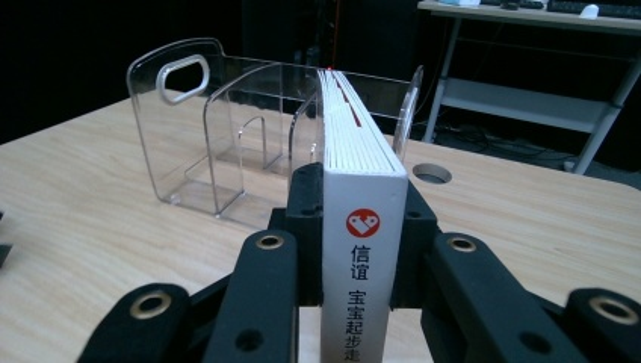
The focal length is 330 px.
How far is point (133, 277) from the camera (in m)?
0.271
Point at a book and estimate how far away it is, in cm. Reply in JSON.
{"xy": [357, 227], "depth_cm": 7.3}
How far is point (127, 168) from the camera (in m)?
0.408
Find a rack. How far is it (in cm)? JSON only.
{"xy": [218, 142], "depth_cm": 29.7}
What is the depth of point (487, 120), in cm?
201.2
